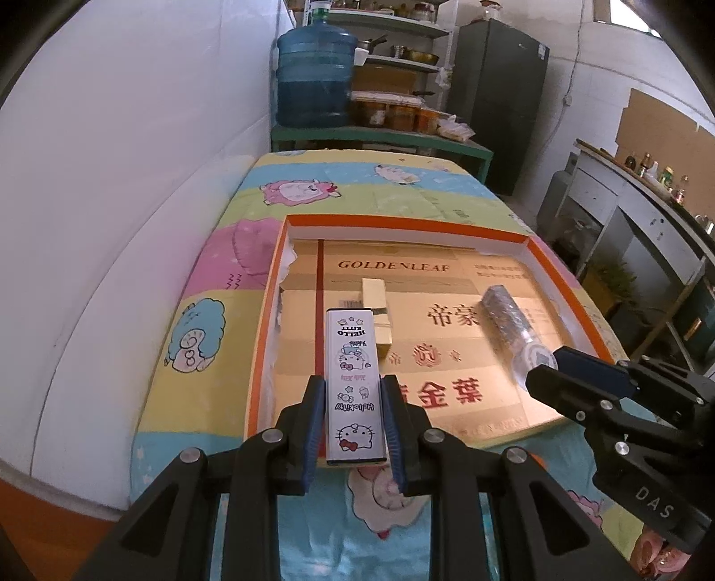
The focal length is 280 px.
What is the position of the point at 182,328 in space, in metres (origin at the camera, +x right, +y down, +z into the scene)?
(-0.141, 0.014, 0.195)

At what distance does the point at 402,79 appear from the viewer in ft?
2.433

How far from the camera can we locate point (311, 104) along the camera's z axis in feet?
2.330

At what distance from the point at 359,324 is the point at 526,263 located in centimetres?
27.6

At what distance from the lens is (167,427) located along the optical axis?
139 millimetres

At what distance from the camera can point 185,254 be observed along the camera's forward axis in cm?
24.5

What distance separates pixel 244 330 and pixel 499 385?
0.200 metres

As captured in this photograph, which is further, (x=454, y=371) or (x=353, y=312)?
(x=454, y=371)

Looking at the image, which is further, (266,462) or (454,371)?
(454,371)

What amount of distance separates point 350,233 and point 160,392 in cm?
23.3

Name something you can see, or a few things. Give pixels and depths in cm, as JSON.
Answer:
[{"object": "orange-rimmed cardboard tray", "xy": [529, 245], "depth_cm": 29.3}, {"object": "white Hello Kitty box", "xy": [353, 379], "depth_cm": 12.0}]

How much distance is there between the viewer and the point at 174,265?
0.729 ft

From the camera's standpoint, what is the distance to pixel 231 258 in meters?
0.260

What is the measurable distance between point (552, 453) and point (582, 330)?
13.9 centimetres

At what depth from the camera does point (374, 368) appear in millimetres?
124

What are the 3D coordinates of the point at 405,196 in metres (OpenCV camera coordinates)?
(0.083, -0.183, 0.402)

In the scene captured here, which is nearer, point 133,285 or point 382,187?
point 133,285

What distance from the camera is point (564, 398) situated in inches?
3.80
